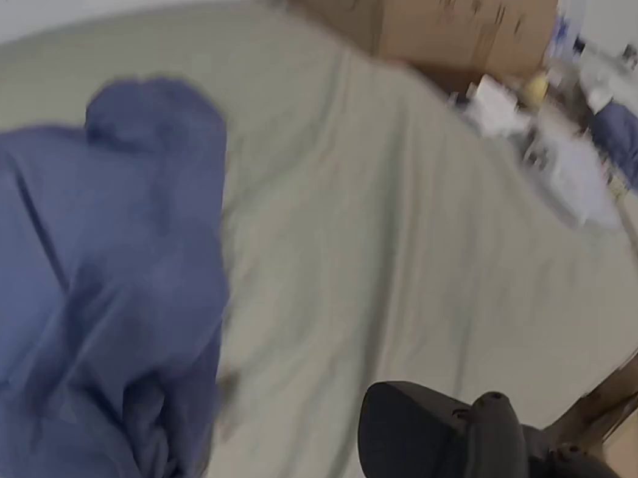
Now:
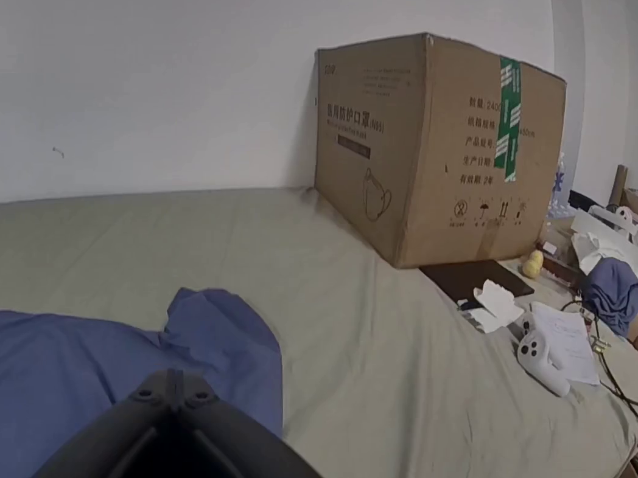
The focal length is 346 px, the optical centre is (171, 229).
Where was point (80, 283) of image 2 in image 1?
[14, 102]
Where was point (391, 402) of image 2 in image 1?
[368, 183]
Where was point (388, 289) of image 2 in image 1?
[365, 75]
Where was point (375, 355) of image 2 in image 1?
[346, 133]
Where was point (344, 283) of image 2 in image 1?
[312, 67]
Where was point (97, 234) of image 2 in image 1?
[41, 58]
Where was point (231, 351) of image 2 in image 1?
[161, 126]
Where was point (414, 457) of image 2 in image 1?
[400, 254]
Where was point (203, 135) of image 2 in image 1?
out of view
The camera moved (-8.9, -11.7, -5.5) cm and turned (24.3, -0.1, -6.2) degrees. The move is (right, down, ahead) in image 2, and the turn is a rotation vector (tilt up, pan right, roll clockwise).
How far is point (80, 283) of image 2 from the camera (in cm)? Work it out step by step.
Match in image 1: (14, 102)
Lens distortion: too large to triangulate
Depth ≈ 67.6 cm
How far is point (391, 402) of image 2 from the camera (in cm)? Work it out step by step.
Match in image 1: (368, 183)
Lens distortion: too large to triangulate
Depth ≈ 35.3 cm
